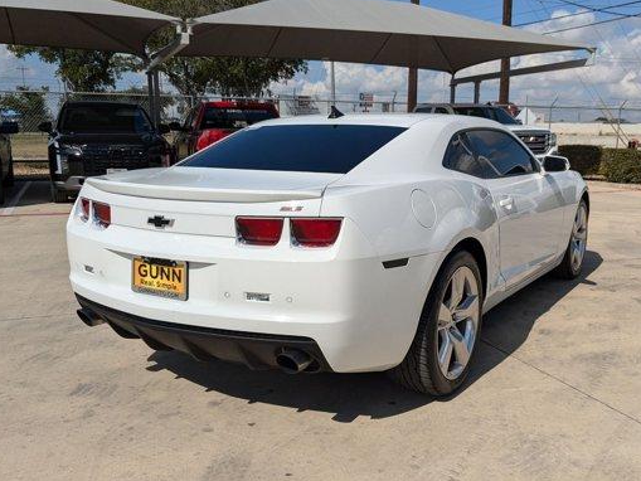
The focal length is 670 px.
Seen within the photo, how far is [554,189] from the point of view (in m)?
5.27

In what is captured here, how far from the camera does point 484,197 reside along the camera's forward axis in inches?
156

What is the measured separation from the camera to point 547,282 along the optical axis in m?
6.13

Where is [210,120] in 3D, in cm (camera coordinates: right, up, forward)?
(-208, 228, 1284)

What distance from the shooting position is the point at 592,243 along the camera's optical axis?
8.10m

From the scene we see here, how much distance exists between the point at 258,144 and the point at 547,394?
2255 mm

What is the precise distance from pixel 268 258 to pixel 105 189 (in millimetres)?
1184

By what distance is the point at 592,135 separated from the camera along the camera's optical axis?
202 feet

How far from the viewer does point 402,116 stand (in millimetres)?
4314

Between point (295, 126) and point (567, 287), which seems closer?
point (295, 126)

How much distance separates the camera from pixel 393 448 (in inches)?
120

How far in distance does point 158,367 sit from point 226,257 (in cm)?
144

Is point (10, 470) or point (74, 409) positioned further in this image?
point (74, 409)

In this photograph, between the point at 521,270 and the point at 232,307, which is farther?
the point at 521,270

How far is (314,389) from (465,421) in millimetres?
871

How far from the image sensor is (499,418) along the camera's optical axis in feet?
10.9

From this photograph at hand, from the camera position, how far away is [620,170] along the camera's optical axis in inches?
670

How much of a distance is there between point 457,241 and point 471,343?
68cm

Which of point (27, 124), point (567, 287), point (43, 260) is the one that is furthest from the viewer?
point (27, 124)

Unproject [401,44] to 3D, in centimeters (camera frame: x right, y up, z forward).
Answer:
(228, 553, 1908)

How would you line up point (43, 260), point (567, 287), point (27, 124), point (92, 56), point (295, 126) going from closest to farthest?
1. point (295, 126)
2. point (567, 287)
3. point (43, 260)
4. point (27, 124)
5. point (92, 56)

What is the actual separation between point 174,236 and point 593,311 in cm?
349

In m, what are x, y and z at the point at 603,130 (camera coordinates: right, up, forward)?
(29.87, 11.60, 70.49)
